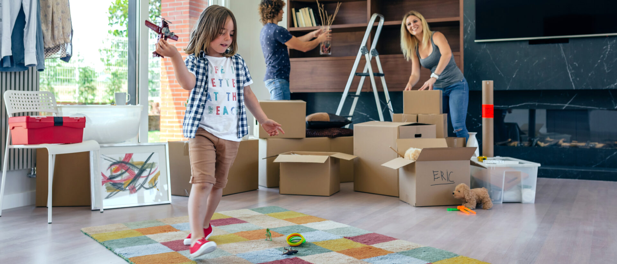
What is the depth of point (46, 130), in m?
2.207
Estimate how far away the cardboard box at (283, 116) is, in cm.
312.1
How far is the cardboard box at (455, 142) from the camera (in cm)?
299.8
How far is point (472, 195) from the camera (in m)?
2.434
